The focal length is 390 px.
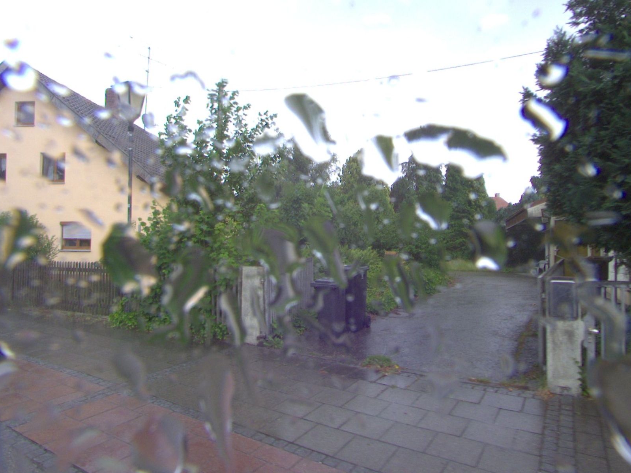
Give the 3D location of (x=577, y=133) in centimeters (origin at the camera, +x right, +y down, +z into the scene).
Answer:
(305, -115, 441)

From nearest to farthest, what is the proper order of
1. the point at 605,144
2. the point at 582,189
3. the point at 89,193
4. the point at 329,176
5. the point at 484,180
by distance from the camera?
the point at 605,144, the point at 582,189, the point at 89,193, the point at 484,180, the point at 329,176

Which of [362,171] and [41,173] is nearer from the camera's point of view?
[41,173]

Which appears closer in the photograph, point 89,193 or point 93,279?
point 93,279

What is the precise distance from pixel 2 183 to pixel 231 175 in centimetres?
1467

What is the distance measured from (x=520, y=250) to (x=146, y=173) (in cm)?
2359

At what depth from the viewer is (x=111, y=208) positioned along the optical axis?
50.7 feet

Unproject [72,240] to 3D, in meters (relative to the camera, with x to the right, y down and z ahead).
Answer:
(-9.87, 0.17, 16.24)

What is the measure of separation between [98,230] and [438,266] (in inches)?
581

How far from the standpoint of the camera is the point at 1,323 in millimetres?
7383

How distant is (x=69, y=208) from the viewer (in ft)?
51.5

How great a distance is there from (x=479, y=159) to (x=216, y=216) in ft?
124

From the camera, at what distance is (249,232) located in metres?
7.42

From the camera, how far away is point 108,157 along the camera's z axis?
1554 centimetres

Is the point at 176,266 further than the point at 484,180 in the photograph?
No

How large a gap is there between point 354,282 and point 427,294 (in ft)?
15.5

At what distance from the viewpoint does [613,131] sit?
3779 millimetres

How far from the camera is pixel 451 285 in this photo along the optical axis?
44.3 feet

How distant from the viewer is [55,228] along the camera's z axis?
15768mm

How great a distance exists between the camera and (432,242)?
17.5 metres

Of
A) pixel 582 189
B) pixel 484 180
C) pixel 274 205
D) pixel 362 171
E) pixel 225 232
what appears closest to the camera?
pixel 582 189

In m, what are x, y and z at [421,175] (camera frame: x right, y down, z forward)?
(10.75, -5.88, 38.82)

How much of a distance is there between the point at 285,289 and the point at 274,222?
3.65 ft
